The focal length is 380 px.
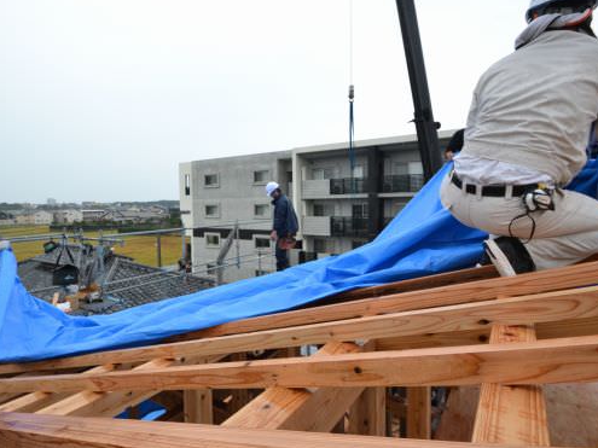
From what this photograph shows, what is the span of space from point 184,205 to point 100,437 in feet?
70.4

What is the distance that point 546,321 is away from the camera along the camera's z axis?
1.14 m

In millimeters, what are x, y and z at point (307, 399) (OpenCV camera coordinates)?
(20, 492, 1076)

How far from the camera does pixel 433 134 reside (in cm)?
397

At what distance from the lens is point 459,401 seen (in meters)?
2.23

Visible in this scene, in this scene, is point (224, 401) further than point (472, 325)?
Yes

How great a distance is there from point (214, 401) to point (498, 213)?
226 centimetres

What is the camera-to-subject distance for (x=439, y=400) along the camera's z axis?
3398 mm

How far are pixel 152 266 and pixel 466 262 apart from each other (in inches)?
284

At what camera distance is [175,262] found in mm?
15346

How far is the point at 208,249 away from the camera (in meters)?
18.8

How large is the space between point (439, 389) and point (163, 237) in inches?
172

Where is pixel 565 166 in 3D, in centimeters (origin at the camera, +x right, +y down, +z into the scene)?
(104, -23, 157)

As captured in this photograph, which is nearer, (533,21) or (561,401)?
(533,21)

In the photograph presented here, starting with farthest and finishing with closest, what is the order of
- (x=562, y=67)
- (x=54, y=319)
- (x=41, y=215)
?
1. (x=41, y=215)
2. (x=54, y=319)
3. (x=562, y=67)

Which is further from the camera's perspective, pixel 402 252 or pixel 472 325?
pixel 402 252

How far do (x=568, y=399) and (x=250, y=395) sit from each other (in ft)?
6.04

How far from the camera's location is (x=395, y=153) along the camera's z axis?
636 inches

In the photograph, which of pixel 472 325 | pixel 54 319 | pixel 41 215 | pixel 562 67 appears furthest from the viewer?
pixel 41 215

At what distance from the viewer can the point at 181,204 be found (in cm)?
2159

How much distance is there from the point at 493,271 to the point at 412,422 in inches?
41.6

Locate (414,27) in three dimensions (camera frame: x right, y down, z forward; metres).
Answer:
(1.13, -1.95, 3.85)

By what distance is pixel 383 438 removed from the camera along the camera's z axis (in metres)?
0.67
